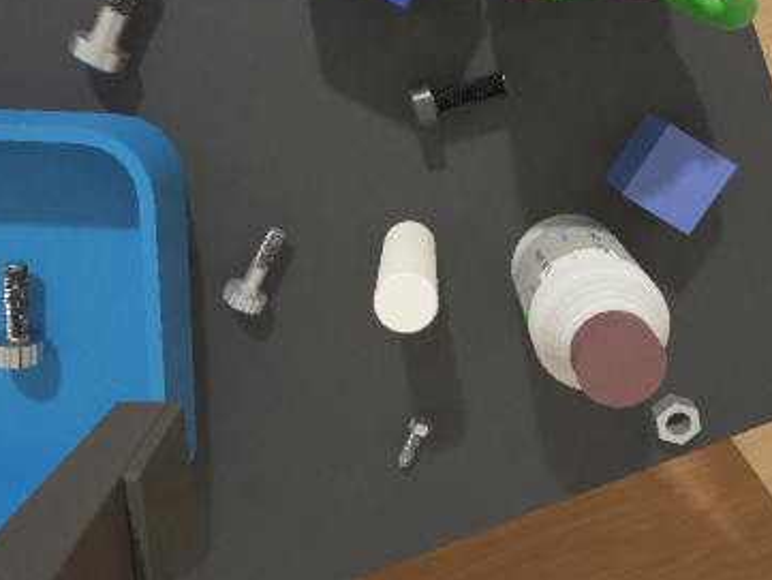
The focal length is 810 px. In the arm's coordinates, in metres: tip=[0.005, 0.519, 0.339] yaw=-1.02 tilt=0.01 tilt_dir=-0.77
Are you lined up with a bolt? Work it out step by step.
Bolt: at (452, 97)
Spot straight below the gripper: (448, 148)
Gap right in the image ≈ 0.000 m
Gap up in the image ≈ 0.023 m
Image right, in the arm's axes = (cos(yaw), sin(yaw)) = (cos(-1.02), sin(-1.02)) = (0.523, -0.852)
Image up, in the arm's axes = (-sin(yaw), cos(yaw)) = (0.852, 0.523)
Move = gap right × image right + gap up × image up = 0.000 × (0.523, -0.852) + 0.023 × (0.852, 0.523) = (0.020, 0.012) m
Target = tip + move = (0.005, 0.519) + (0.020, 0.012) = (0.025, 0.531) m
Distance to move = √(0.020² + 0.012²) = 0.023 m
Lined up (within 0.02 m)? 0.023 ≥ 0.02, so no
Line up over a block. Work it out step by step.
Block: at (670, 174)
Spot straight below the gripper: (448, 148)
Gap right in the image ≈ 0.087 m
Gap up in the image ≈ -0.005 m
Image right, in the arm's axes = (cos(yaw), sin(yaw)) = (cos(-1.02), sin(-1.02)) = (0.523, -0.852)
Image up, in the arm's axes = (-sin(yaw), cos(yaw)) = (0.852, 0.523)
Move = gap right × image right + gap up × image up = 0.087 × (0.523, -0.852) + (-0.005) × (0.852, 0.523) = (0.041, -0.077) m
Target = tip + move = (0.005, 0.519) + (0.041, -0.077) = (0.046, 0.442) m
Distance to move = √(0.041² + (-0.077)²) = 0.087 m
Lined up already (within 0.02 m)? 0.087 ≥ 0.02, so no
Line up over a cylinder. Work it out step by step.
Cylinder: at (407, 279)
Spot straight below the gripper: (448, 148)
Gap right in the image ≈ -0.017 m
Gap up in the image ≈ -0.035 m
Image right, in the arm's axes = (cos(yaw), sin(yaw)) = (cos(-1.02), sin(-1.02)) = (0.523, -0.852)
Image up, in the arm's axes = (-sin(yaw), cos(yaw)) = (0.852, 0.523)
Move = gap right × image right + gap up × image up = -0.017 × (0.523, -0.852) + (-0.035) × (0.852, 0.523) = (-0.039, -0.004) m
Target = tip + move = (0.005, 0.519) + (-0.039, -0.004) = (-0.034, 0.515) m
Distance to move = √((-0.039)² + (-0.004)²) = 0.039 m
Lined up already (within 0.02 m)? 0.039 ≥ 0.02, so no
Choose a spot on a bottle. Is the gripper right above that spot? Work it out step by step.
Bottle: at (591, 311)
Spot straight below the gripper: (448, 148)
Gap right in the image ≈ 0.047 m
Gap up in the image ≈ -0.042 m
Image right, in the arm's axes = (cos(yaw), sin(yaw)) = (cos(-1.02), sin(-1.02)) = (0.523, -0.852)
Image up, in the arm's axes = (-sin(yaw), cos(yaw)) = (0.852, 0.523)
Move = gap right × image right + gap up × image up = 0.047 × (0.523, -0.852) + (-0.042) × (0.852, 0.523) = (-0.011, -0.062) m
Target = tip + move = (0.005, 0.519) + (-0.011, -0.062) = (-0.006, 0.457) m
Distance to move = √((-0.011)² + (-0.062)²) = 0.063 m
Lined up (within 0.02 m)? 0.063 ≥ 0.02, so no
